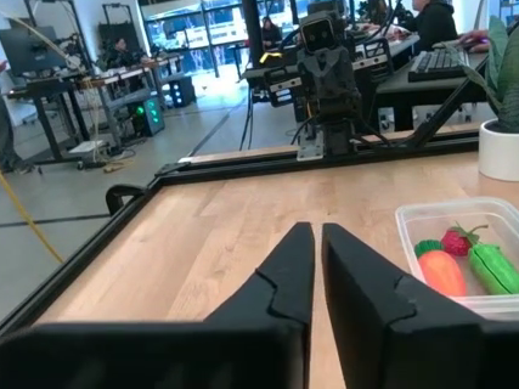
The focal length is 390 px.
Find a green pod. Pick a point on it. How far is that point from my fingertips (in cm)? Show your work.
Where the fingertips would meet: at (320, 244), depth ≈ 11.0 cm
Green pod: at (497, 275), depth ≈ 35.4 cm
Ahead = object depth − fingertip depth = 35.4 − 11.0 = 24.4 cm
Right of the fingertips ≈ 18.3 cm
Down from the fingertips ≈ 7.1 cm
Distance = √(ahead² + right² + down²) = √(24.4² + 18.3² + 7.1²) = 31.3 cm
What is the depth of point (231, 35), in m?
4.87
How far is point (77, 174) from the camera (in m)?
4.02
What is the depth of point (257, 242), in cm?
53.5
